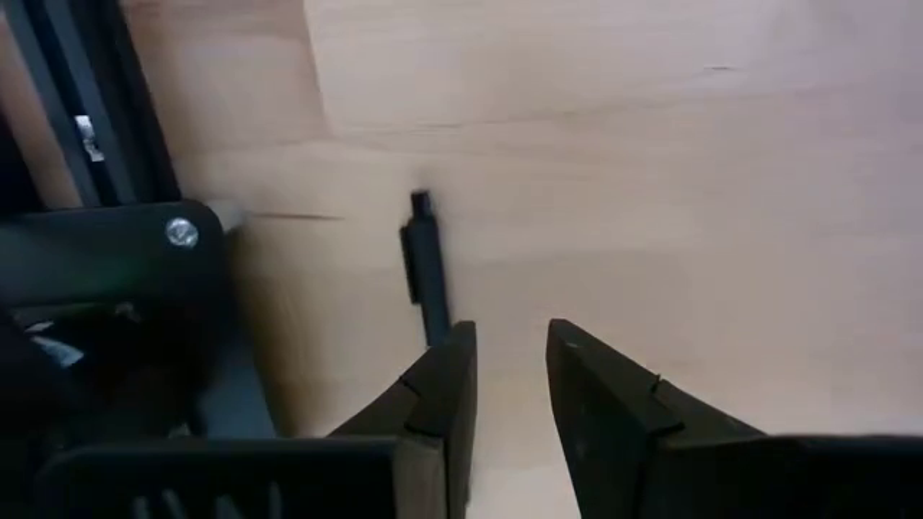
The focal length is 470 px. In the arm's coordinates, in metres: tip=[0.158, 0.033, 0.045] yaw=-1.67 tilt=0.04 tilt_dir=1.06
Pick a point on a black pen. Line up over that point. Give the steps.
Black pen: pixel (426, 270)
Spot straight below the gripper: (501, 260)
Offset right in the picture ≈ -0.027 m
Offset up in the picture ≈ -0.004 m
Picture right, in the arm's axes = (cos(yaw), sin(yaw)) = (cos(-1.67), sin(-1.67)) = (-0.099, -0.995)
Picture up, in the arm's axes = (-sin(yaw), cos(yaw)) = (0.995, -0.099)
Move = offset right × picture right + offset up × picture up = -0.027 × (-0.099, -0.995) + (-0.004) × (0.995, -0.099) = (-0.001, 0.027) m
Target = tip + move = (0.158, 0.033) + (-0.001, 0.027) = (0.157, 0.060) m
Length of the move = √((-0.001)² + 0.027²) = 0.027 m
Lined up to begin with (within 0.02 m)? 0.027 ≥ 0.02, so no
